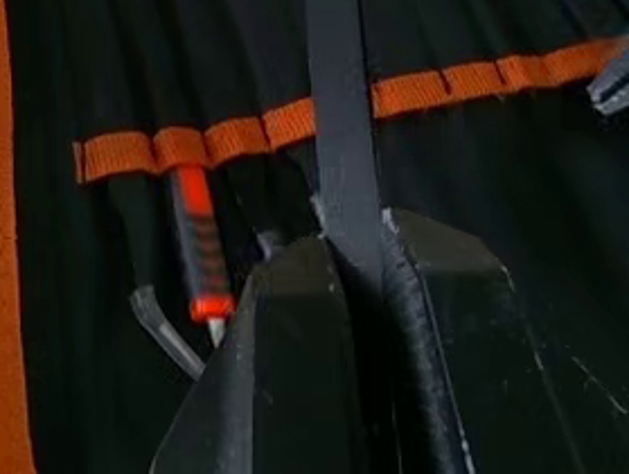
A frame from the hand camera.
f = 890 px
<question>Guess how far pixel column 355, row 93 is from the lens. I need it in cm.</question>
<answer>10.6 cm.</answer>
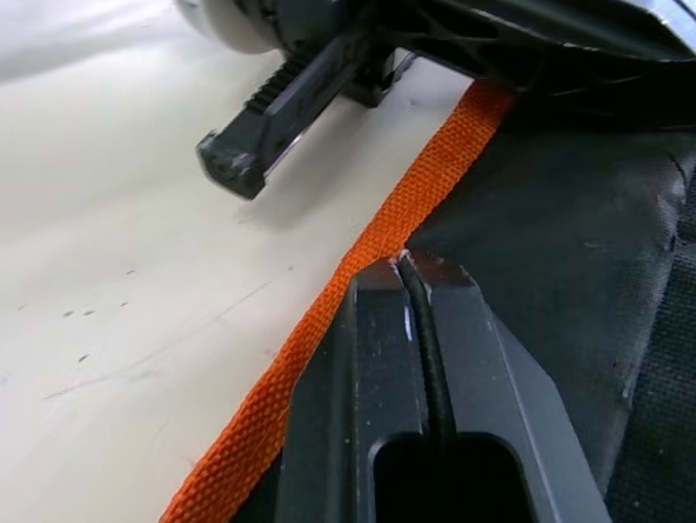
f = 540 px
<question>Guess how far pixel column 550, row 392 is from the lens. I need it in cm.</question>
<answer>6.6 cm.</answer>
